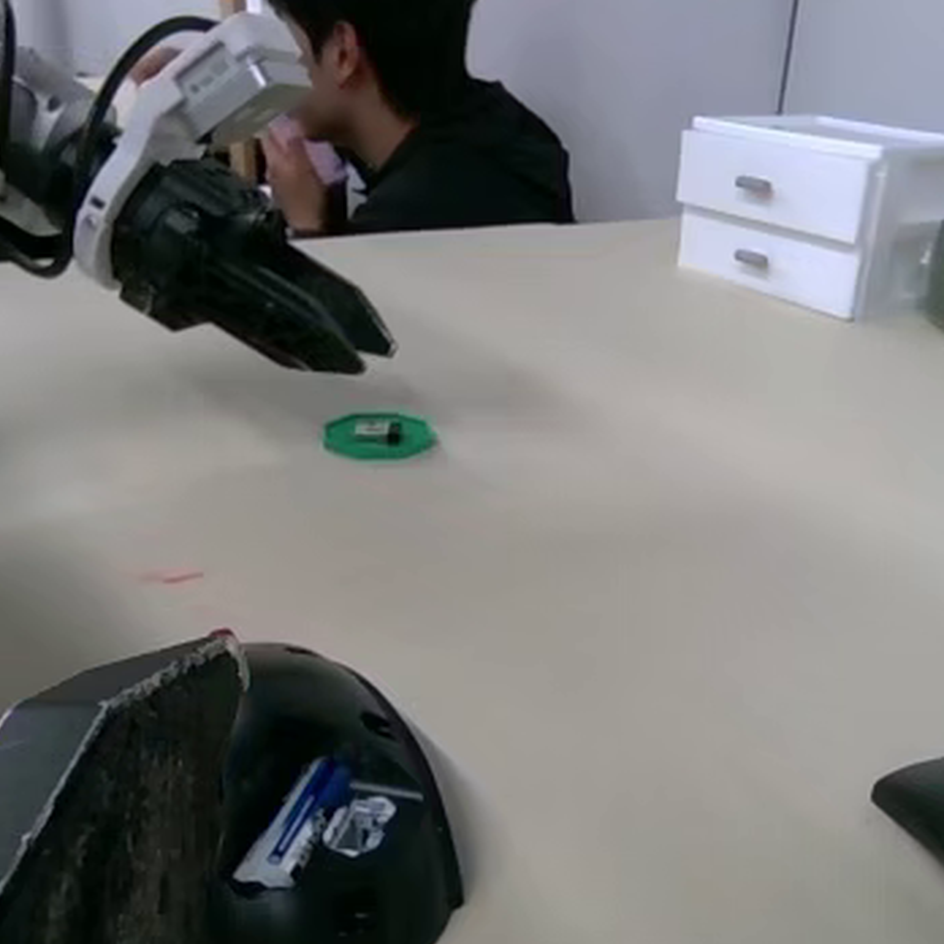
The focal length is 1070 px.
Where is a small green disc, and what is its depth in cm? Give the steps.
Location: (372, 435)
Edges: (326, 436), (435, 436)
Size in the image = 435 − 326 = 109 px
Physical size ≈ 4.5 cm
Depth = focal length × physical size / size in the image = 1070 × 4.5 / 109 = 44.2 cm
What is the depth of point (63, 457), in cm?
42.5
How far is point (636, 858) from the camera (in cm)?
23.5
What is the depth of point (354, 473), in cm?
42.5
